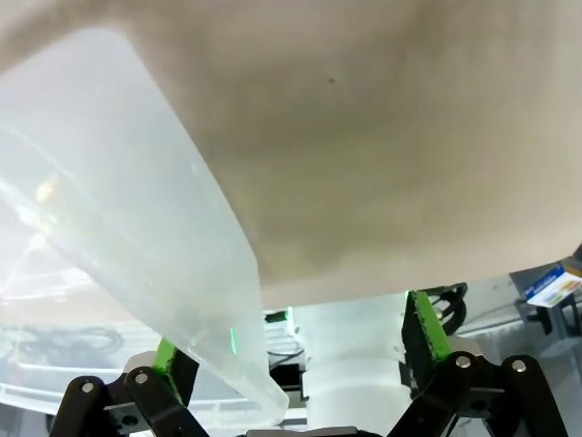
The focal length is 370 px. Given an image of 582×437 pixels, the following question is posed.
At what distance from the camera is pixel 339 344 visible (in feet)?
1.192

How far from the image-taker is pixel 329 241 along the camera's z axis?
21.6 cm

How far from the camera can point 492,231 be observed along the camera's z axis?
0.211 metres

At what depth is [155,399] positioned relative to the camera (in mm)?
89

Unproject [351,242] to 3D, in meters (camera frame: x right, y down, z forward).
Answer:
(0.036, 0.014, 0.217)

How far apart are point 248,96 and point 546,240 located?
22.0 cm

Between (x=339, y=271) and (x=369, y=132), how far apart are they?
4.22 inches

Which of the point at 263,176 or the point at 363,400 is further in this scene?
the point at 363,400

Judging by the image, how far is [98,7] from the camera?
0.368 feet

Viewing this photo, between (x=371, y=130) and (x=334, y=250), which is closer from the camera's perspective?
(x=371, y=130)

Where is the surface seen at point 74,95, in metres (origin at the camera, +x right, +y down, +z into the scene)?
(-0.094, -0.053, 0.138)

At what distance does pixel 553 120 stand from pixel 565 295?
1.504m

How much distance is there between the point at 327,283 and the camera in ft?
0.816

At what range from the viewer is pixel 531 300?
1200mm

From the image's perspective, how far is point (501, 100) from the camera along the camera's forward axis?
144 millimetres

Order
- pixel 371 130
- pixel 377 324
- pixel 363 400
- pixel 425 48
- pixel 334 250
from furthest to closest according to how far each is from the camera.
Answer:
pixel 377 324 → pixel 363 400 → pixel 334 250 → pixel 371 130 → pixel 425 48

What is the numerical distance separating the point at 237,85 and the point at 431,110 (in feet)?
0.271

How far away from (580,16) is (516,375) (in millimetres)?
145

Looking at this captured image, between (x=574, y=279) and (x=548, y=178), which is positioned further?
(x=574, y=279)

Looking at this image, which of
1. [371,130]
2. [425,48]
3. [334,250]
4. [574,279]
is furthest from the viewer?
[574,279]

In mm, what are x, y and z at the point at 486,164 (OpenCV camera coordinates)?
(99, -28, 172)

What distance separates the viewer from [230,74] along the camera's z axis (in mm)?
138

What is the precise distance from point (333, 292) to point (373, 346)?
12.9 centimetres
